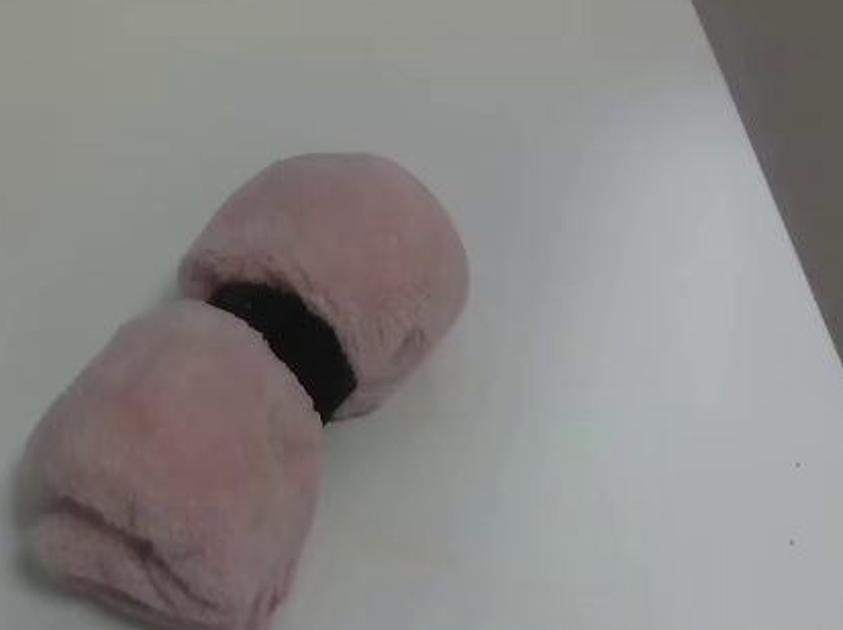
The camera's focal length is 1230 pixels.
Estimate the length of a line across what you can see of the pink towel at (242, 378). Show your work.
True size ≈ 17.8 cm
Edges: (105, 604), (377, 158)
Apparent size = √((377 - 105)² + (604 - 158)²) = 522 px
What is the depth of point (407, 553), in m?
0.422
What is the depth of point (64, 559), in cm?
38.2
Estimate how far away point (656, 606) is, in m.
0.406
